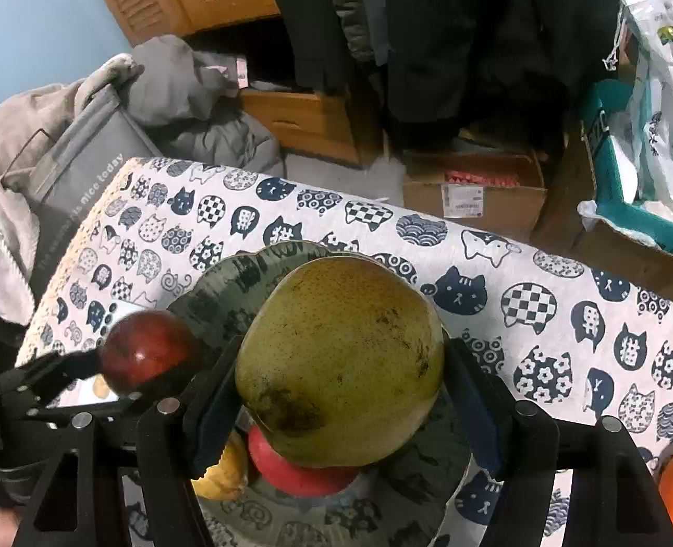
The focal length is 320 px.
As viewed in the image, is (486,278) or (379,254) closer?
(486,278)

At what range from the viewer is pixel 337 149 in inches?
28.82

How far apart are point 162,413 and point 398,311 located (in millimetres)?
70

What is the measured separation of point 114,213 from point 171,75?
0.37 metres

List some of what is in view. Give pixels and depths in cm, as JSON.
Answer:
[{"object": "green pear", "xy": [338, 366], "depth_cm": 7.7}, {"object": "desk", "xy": [570, 289], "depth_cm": 17.9}]

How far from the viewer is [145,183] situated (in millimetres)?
370

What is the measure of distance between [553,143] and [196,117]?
0.74 m

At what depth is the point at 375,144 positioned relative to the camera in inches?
28.87

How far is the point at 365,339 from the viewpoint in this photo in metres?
0.08

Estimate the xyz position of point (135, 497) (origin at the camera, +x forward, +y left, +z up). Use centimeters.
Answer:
(19.8, 18.6, -20.7)

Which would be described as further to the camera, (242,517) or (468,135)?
(468,135)

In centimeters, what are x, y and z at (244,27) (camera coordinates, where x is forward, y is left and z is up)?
(65.0, 25.5, 65.1)

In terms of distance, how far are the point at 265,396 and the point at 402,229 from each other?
19.4 centimetres

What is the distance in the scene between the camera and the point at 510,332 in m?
0.19

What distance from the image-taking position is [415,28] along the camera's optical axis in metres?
0.27

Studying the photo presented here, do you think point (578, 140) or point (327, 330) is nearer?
point (327, 330)

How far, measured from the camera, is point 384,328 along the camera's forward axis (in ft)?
0.27

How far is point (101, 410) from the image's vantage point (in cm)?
10.9
